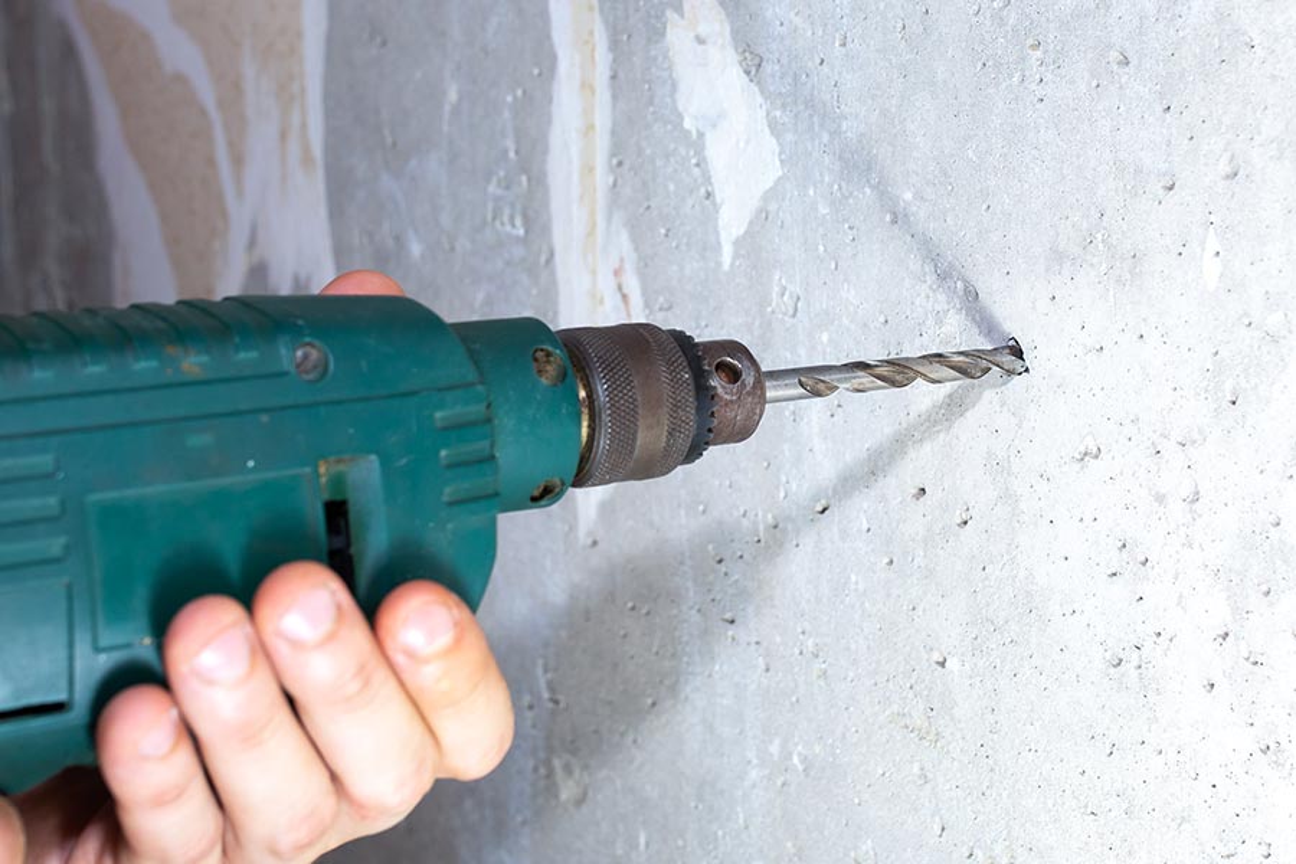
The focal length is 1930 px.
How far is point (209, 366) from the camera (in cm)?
46.8
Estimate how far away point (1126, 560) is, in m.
0.528
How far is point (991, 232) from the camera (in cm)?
56.2
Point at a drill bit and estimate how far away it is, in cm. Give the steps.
Location: (892, 373)
Edge pixels: (765, 388), (1024, 359)
Apparent size = sqrt((1024 - 765)^2 + (388 - 359)^2) = 261 px
Physical size ≈ 7.5 cm
Depth = focal length * physical size / apparent size = 1930 * 7.5 / 261 = 55.5 cm
